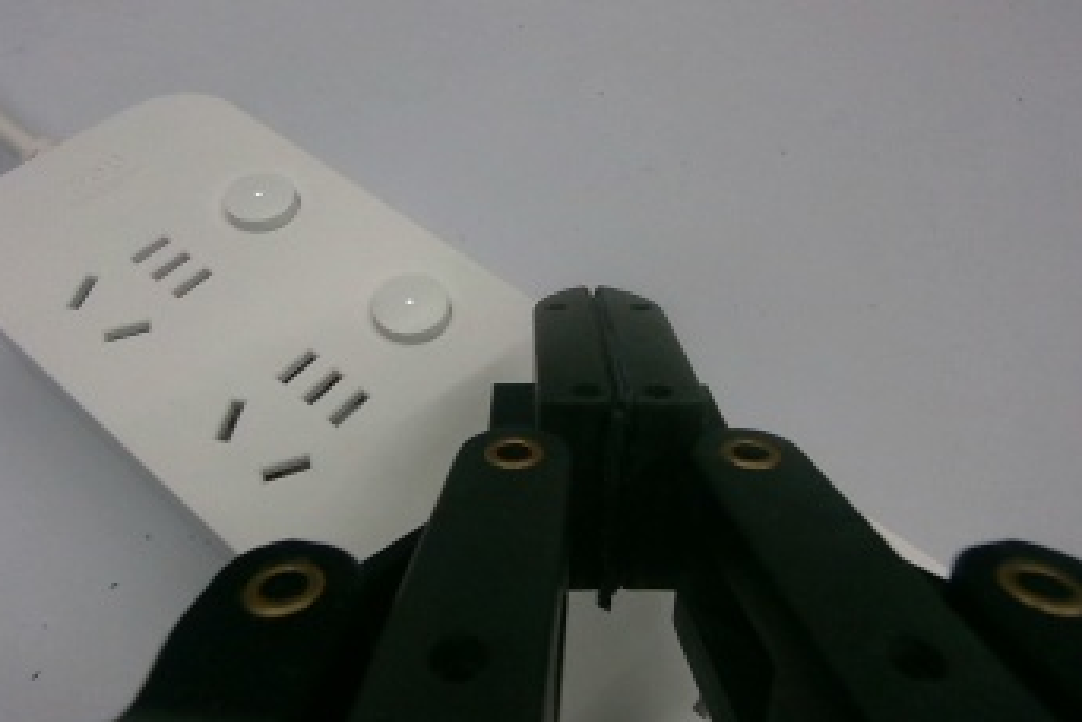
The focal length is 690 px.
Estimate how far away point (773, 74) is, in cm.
22.8
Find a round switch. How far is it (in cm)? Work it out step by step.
Location: (412, 308)
Edge pixels: (385, 334), (436, 283)
Apparent size = √((436 − 385)² + (334 − 283)²) = 72 px
Actual size ≈ 1.4 cm
Distance = focal length × actual size / apparent size = 690 × 1.4 / 72 = 13.4 cm
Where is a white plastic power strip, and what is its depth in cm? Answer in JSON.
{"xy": [210, 337], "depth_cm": 12.2}
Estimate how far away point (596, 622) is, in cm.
8.9
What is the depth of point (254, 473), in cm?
10.8
